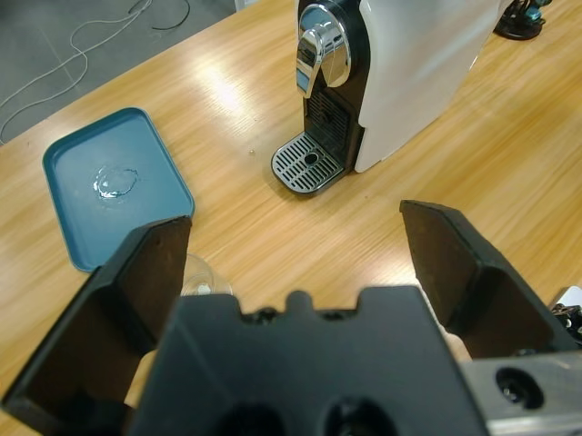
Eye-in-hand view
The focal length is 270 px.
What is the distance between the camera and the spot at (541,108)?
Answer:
41.1 cm
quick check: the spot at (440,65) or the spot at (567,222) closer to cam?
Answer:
the spot at (440,65)
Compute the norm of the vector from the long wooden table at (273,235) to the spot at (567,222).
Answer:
38.7 cm
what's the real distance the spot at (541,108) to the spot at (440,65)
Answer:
26.5 cm
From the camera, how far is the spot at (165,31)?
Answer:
162.3 cm
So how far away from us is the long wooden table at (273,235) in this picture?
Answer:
35.6 cm
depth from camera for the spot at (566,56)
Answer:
45.0 cm
